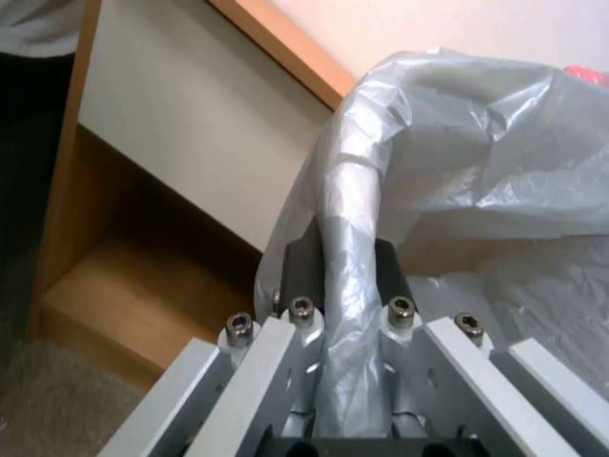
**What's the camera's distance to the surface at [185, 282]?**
0.553 m

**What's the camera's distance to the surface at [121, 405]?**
0.430 m

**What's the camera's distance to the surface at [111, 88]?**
0.295 m

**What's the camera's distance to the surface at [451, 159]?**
0.114 m

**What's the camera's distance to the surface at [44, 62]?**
0.327 m

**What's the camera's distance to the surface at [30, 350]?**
0.412 m

